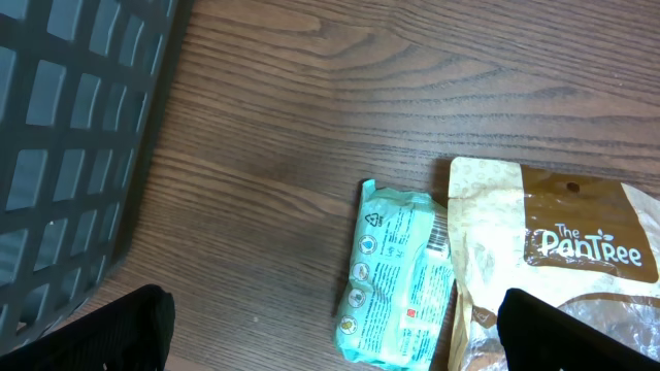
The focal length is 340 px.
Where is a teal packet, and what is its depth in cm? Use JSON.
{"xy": [397, 278], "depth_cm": 22.6}
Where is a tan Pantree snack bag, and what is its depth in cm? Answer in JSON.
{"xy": [562, 253], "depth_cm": 19.0}
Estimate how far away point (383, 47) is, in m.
0.239
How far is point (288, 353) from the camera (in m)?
0.264
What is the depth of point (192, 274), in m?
0.264
